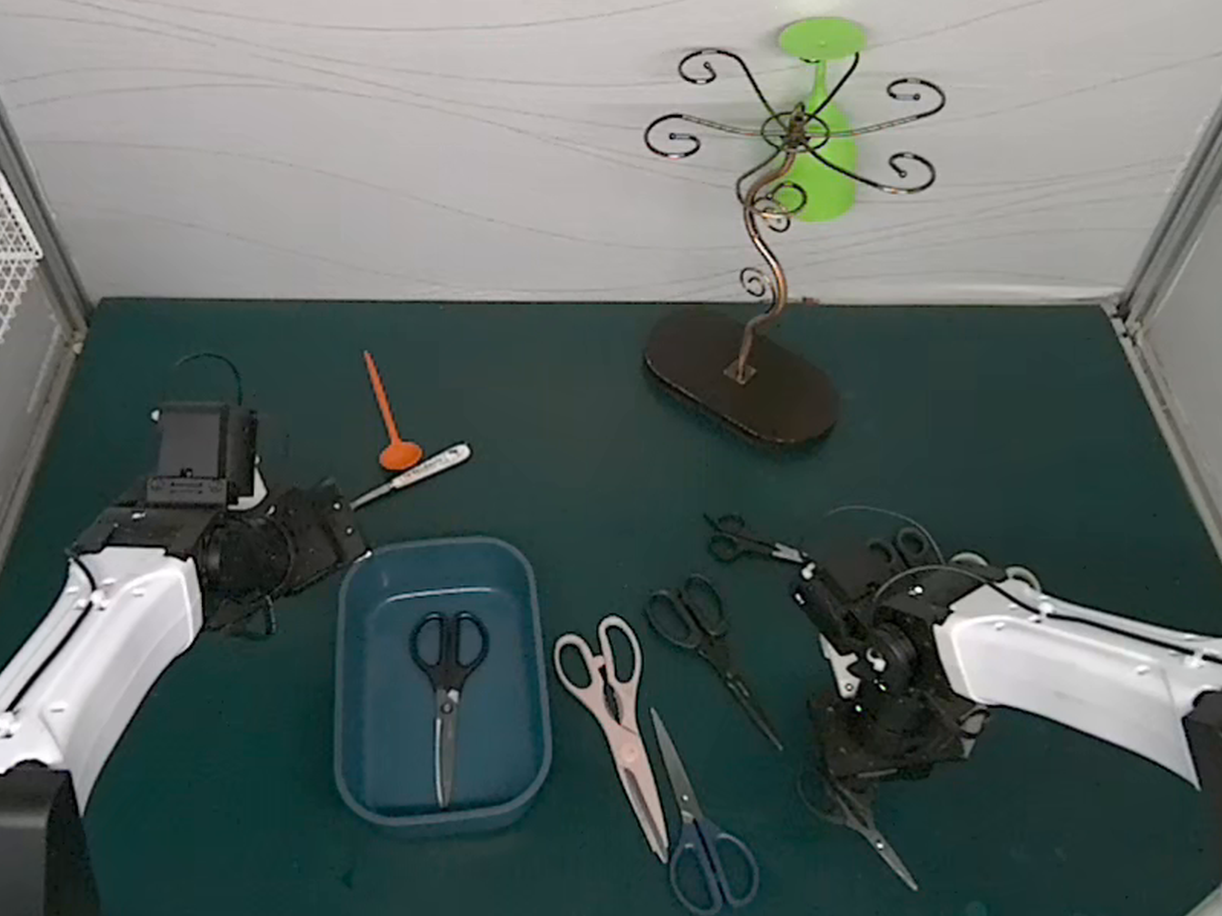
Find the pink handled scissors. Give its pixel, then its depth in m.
(603, 667), 0.957 m
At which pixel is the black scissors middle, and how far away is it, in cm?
(690, 618), 98.6 cm
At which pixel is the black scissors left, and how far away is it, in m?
(445, 650), 0.959 m
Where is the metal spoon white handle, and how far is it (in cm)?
(447, 461), 109.6 cm
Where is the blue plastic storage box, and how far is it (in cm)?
(441, 687), 94.3 cm
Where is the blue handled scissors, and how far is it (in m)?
(713, 866), 0.849 m
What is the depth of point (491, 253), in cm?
120.5
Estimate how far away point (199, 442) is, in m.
0.70
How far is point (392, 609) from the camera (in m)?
0.99
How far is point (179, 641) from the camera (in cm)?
61.1
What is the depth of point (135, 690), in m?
0.56
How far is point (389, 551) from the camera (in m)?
0.96
